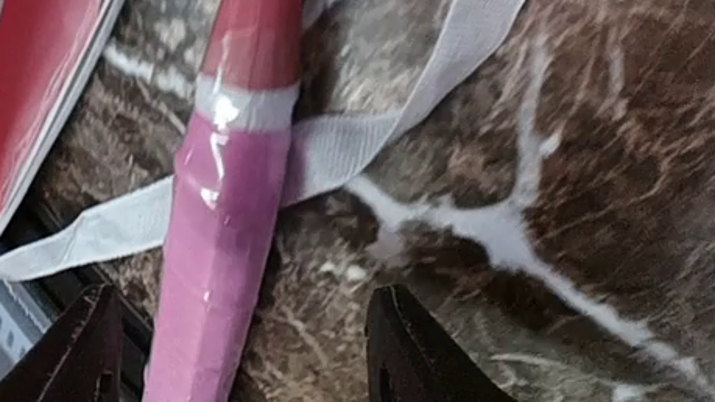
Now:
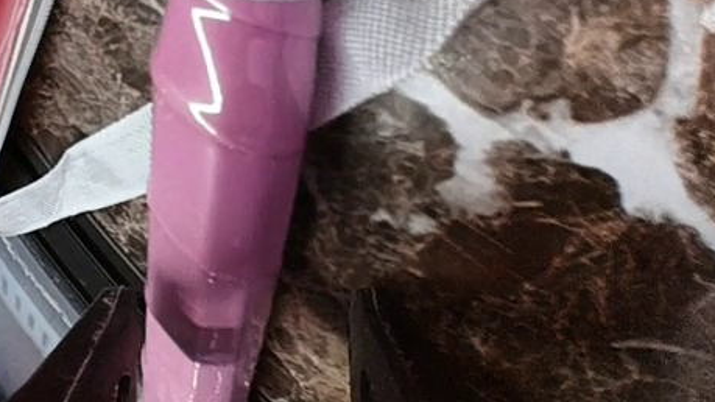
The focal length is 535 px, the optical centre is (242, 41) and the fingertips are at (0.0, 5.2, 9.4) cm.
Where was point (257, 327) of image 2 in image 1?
[236, 351]
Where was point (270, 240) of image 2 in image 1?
[251, 284]
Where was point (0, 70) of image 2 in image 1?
[26, 147]
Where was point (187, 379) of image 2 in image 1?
[185, 389]
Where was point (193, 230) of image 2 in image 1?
[200, 277]
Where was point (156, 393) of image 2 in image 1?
[156, 401]
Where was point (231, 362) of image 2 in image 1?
[217, 375]
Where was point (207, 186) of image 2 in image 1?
[212, 248]
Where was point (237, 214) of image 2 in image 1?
[230, 266]
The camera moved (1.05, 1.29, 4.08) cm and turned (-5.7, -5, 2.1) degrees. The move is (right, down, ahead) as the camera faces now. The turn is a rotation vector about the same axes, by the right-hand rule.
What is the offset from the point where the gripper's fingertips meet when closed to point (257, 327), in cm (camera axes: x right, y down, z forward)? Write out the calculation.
Match in image 1: (236, 351)
Lens distortion: too large to triangulate
Depth ≈ 9.6 cm
Right of the camera ≈ 0.3 cm
Down from the camera ≈ 5.7 cm
From the fingertips = (right, down, depth) - fingertips = (0.3, 5.7, 9.6) - (0.0, 5.2, 9.4) = (0.3, 0.5, 0.2) cm
If I closed now, would that point be between the fingertips? yes
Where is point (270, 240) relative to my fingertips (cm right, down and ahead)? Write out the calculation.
Match in image 1: (251, 284)
Lens distortion: large, but it has little effect on this depth
Corrected for the turn = (251, 284) rotated by (5.7, 5, -2.1) degrees = (304, 222)
Parallax in x = 304 - 270 = 34 px
Pixels from centre = 304 - 242 = 62 px
Depth = (focal length · move right - pixels from centre · move ahead) / parallax = (535 · 1.05 - 62 · 4.08) / 34 = (561.75 - 252.96) / 34 = 308.79 / 34 = 9.1 cm
Right of the camera ≈ 0.5 cm
Down from the camera ≈ 3.6 cm
From the fingertips = (right, down, depth) - fingertips = (0.5, 3.6, 9.1) - (0.0, 5.2, 9.4) = (0.5, -1.6, -0.3) cm
If I closed now, would that point be between the fingertips? maybe
